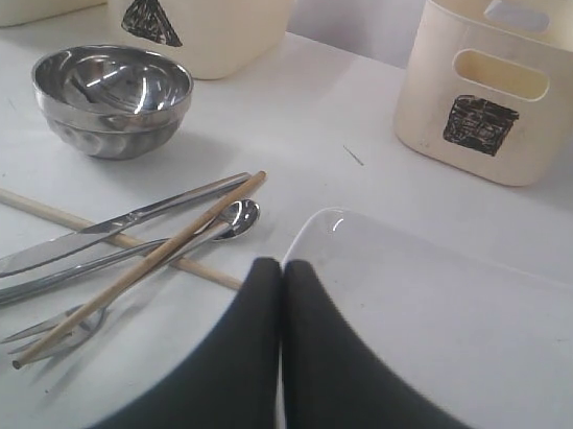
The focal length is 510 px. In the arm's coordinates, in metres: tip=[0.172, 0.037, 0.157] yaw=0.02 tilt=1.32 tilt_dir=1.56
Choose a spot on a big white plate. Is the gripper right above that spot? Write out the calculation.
Big white plate: pixel (452, 315)
Going straight down, the gripper lands: below the picture
Offset right in the picture ≈ 0.142 m
Offset up in the picture ≈ 0.146 m
Picture right, in the arm's axes = (cos(yaw), sin(yaw)) = (cos(0.02), sin(0.02)) = (1.000, 0.020)
Picture up, in the arm's axes = (-sin(yaw), cos(yaw)) = (-0.020, 1.000)
Move = offset right · picture right + offset up · picture up = 0.142 · (1.000, 0.020) + 0.146 · (-0.020, 1.000) = (0.139, 0.149) m
New position = tip + move = (0.172, 0.037) + (0.139, 0.149) = (0.311, 0.186) m
Length of the move = √(0.139² + 0.149²) = 0.204 m
Lined up (within 0.02 m)? 0.204 ≥ 0.02, so no
